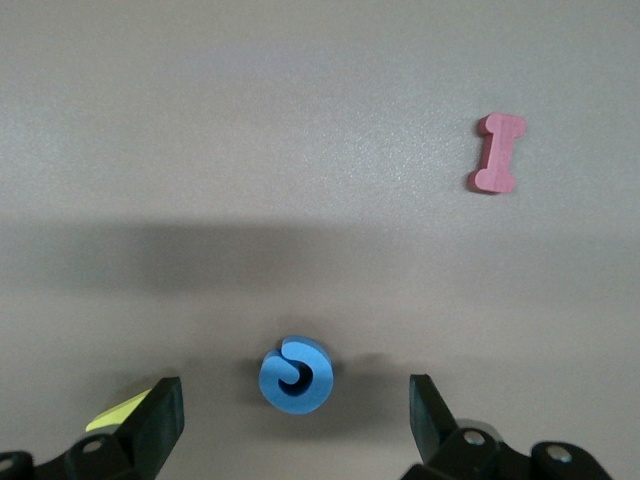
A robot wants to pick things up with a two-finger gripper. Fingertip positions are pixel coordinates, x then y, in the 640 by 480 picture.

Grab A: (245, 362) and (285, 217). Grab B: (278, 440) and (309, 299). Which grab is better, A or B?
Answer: B

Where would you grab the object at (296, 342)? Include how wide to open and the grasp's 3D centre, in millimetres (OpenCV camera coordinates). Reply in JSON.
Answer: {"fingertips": [[237, 366], [356, 377]], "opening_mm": 53, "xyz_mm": [-11, 58, 172]}

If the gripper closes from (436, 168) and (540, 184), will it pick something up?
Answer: Yes

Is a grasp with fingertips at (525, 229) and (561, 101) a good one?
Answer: No

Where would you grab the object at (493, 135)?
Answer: [[466, 204], [518, 102]]

